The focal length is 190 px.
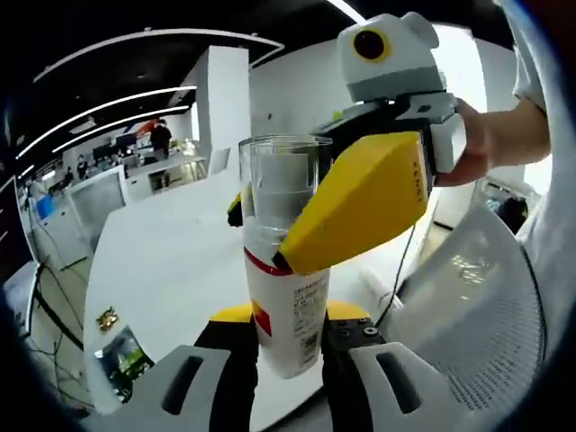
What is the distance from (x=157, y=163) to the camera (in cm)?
248.9

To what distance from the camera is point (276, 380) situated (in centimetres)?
18.0

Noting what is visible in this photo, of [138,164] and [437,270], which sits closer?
[437,270]

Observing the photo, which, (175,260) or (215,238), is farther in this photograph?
(215,238)

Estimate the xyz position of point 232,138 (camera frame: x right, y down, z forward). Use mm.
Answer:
(-952, -1260, 2810)

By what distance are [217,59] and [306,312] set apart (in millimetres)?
3369

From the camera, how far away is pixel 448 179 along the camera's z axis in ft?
0.407

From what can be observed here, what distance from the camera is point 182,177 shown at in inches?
159.12

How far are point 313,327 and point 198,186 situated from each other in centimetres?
106.8

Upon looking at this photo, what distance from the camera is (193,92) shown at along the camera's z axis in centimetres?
431.4

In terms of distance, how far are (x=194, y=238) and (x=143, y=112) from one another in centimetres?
634.6

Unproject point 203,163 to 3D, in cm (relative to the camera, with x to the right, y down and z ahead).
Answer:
(-119.7, -72.0, 234.8)

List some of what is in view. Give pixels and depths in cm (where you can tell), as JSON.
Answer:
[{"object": "white table", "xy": [170, 271], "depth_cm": 36.7}, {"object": "green packet", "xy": [121, 359]}, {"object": "clear cap", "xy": [280, 180]}, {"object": "white bottle", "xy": [288, 311], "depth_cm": 6.4}, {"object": "grey mesh chair", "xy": [468, 314]}]

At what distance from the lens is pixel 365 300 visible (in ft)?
0.976

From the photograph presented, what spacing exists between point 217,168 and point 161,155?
232.4cm

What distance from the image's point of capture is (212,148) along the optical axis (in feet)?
8.617

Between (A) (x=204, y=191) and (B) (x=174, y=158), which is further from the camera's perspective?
(B) (x=174, y=158)

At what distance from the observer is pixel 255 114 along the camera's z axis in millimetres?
3452
